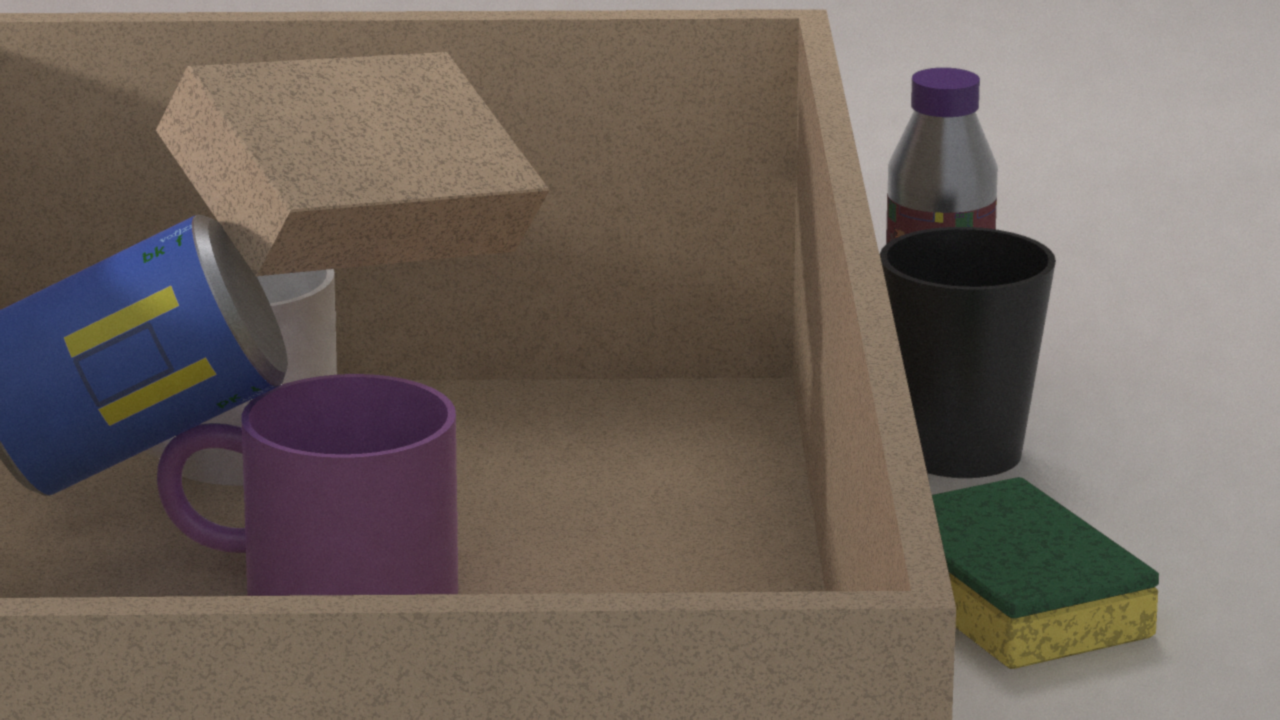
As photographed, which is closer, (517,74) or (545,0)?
(517,74)

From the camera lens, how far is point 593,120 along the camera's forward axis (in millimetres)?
1871

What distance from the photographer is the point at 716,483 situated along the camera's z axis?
1.812 m

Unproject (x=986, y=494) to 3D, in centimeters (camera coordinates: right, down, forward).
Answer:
(14.0, 5.4, 174.0)

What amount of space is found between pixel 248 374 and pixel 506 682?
374 mm

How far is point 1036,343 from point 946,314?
48 mm

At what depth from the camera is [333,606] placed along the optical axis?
1.313m

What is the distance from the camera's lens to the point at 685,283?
1901mm

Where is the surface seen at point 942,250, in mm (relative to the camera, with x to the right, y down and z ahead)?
(129, -47, 1847)

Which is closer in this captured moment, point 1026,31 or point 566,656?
point 566,656

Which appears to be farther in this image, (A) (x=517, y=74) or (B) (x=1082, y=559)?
(A) (x=517, y=74)

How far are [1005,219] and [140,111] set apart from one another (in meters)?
0.469

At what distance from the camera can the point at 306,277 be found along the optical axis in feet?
6.040

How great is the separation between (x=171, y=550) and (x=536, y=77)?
272 mm

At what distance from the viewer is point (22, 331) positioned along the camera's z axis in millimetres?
1668

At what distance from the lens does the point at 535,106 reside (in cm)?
186.8

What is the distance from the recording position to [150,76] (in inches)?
73.17
